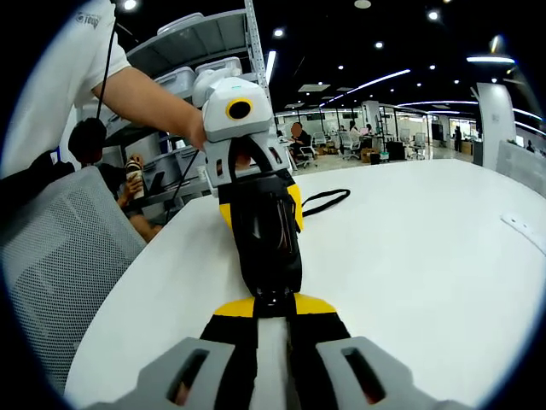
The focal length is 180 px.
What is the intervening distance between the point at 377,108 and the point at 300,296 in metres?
6.57

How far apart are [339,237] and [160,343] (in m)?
0.20

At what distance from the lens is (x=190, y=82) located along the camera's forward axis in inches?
33.58

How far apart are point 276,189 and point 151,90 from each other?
283 millimetres

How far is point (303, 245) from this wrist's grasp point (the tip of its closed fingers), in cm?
7.4

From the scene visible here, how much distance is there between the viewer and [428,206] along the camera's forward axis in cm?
20.5

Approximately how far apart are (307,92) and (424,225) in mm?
5955

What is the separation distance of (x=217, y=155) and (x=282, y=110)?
5.79 m

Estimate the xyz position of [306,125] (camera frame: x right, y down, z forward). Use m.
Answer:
(0.972, -2.670, 5.139)

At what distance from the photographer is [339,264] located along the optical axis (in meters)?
0.15

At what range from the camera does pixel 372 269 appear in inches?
5.24

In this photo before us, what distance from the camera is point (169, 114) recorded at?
21.8 centimetres

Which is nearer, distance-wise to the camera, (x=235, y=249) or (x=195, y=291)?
(x=195, y=291)

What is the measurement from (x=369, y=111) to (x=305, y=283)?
636.2 cm

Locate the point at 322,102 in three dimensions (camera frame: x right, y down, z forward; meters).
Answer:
(1.531, -3.512, 4.945)

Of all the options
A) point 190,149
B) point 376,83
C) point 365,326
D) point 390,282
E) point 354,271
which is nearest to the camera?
point 365,326

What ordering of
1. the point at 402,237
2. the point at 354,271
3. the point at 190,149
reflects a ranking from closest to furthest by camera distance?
the point at 354,271
the point at 402,237
the point at 190,149

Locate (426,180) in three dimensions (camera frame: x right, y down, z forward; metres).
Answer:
(0.355, -0.073, 0.309)

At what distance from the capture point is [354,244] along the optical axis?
0.17 m

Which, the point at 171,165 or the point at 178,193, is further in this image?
the point at 171,165

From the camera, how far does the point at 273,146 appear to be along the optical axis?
0.21 m

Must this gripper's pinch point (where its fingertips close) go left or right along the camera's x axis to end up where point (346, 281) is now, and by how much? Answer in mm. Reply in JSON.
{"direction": "right", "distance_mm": 53}

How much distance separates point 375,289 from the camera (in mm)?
113

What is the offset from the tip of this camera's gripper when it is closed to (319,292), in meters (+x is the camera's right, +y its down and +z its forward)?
(0.030, 0.000, 0.000)

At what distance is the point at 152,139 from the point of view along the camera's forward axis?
1783 mm

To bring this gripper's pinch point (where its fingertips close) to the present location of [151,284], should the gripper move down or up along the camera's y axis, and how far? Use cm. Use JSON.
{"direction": "down", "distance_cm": 2.0}
